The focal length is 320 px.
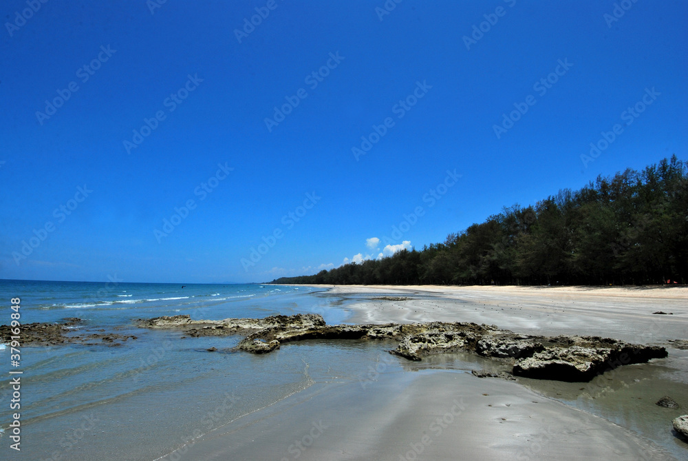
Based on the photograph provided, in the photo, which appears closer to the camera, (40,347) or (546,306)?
(40,347)

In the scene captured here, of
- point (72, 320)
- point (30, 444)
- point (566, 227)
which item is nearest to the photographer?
point (30, 444)

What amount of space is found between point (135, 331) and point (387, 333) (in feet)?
38.3

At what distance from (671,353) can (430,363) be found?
5.88 meters

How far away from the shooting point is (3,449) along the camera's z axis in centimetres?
419

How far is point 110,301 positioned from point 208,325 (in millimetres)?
31572

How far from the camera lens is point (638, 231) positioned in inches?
1203

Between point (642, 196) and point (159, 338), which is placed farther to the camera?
point (642, 196)

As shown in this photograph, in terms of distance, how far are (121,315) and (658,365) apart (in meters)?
26.9

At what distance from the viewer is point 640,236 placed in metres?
30.5

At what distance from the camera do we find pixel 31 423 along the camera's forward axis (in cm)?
500

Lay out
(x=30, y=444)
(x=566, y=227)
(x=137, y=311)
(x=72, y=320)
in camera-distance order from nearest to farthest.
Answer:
(x=30, y=444) < (x=72, y=320) < (x=137, y=311) < (x=566, y=227)

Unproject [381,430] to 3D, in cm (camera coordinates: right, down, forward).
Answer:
(52, 274, 443)

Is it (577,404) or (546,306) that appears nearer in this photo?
(577,404)

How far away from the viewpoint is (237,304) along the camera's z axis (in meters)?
31.7

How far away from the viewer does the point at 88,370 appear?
809 centimetres

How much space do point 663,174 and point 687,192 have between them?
38.3ft

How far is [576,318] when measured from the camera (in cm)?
1421

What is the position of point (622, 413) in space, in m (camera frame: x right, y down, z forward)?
(4.03, 2.65, 4.66)

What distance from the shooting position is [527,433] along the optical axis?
13.5 ft

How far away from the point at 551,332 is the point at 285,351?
8.79m

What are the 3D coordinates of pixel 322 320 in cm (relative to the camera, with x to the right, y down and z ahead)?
(-90, 369, 1332)

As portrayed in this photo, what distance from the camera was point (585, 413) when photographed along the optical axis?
4711 millimetres
